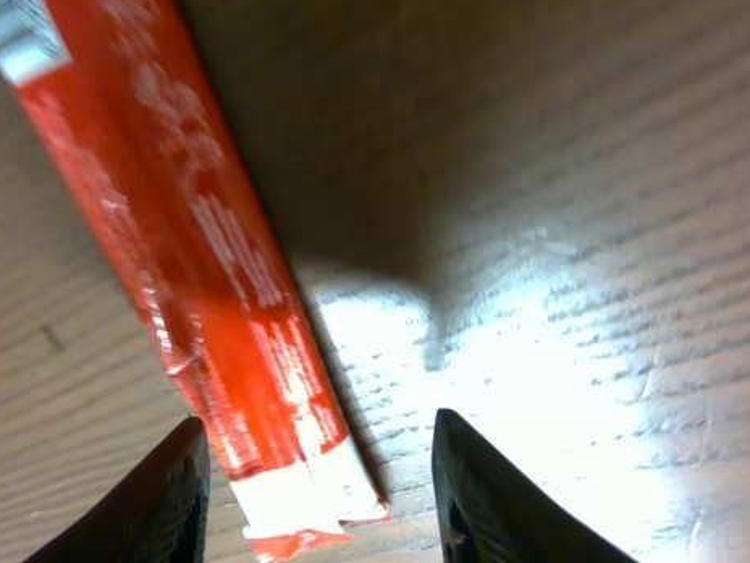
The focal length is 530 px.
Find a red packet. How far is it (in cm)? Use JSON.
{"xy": [86, 38], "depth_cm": 7.6}
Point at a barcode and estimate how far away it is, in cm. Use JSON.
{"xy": [18, 34], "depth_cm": 7.6}
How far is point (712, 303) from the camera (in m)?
0.093
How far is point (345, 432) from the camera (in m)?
0.111
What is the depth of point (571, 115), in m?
0.083
